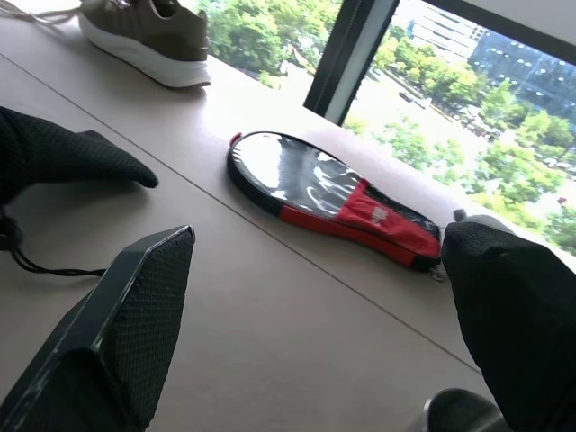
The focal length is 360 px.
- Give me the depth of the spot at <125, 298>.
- ~6.2cm.
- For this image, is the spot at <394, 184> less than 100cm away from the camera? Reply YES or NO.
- YES.
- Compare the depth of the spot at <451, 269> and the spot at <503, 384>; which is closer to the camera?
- The spot at <503, 384>.
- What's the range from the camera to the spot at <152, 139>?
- ~40.1cm.
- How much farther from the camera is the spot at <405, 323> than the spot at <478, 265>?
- ~23.3cm.
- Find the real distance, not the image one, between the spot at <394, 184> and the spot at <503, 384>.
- ~50.2cm.
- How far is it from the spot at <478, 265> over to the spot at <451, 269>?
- ~1.6cm.
